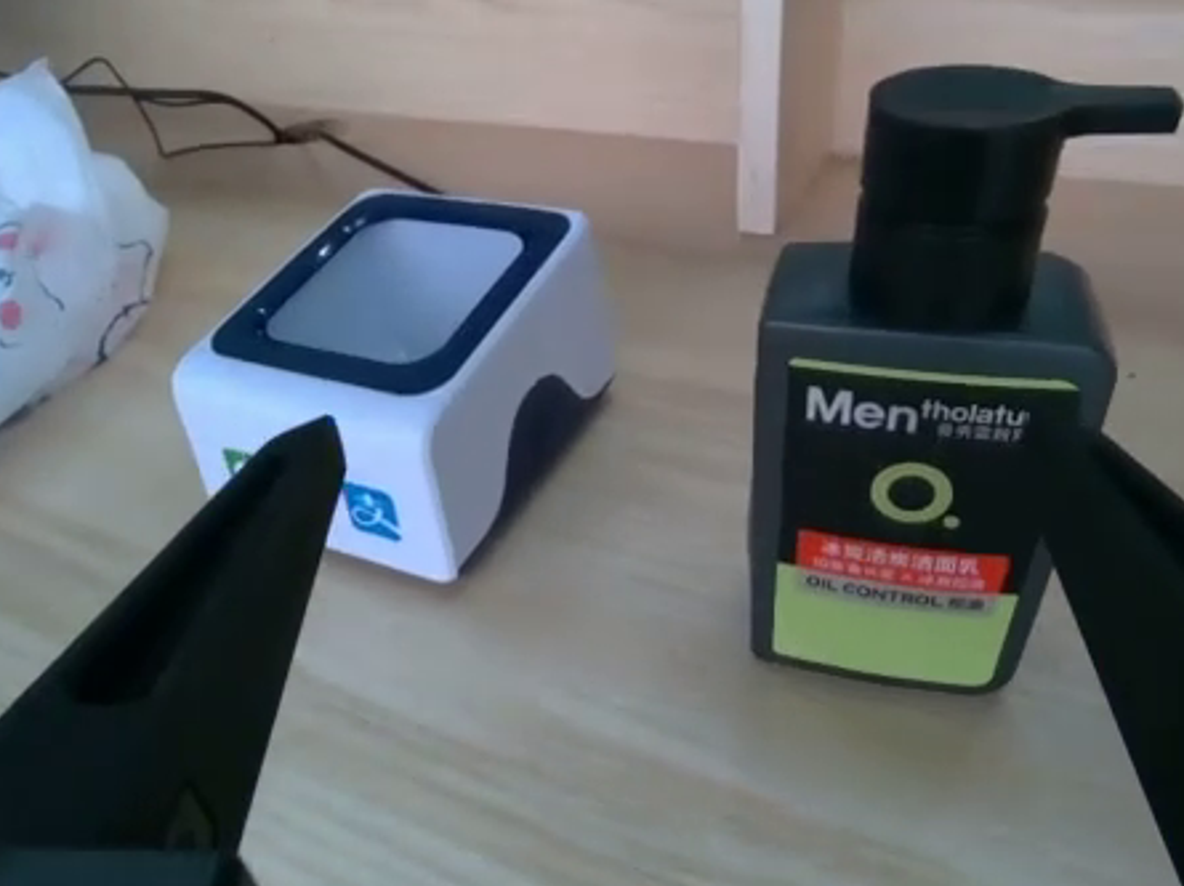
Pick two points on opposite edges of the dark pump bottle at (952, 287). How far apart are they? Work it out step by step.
True size ≈ 13.2 cm
Opposite edges: (857, 675), (1006, 70)
Size in the image = √((1006 − 857)² + (675 − 70)²) = 623 px
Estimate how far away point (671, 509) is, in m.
0.268
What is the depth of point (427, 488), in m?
0.226
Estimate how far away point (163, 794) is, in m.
0.072
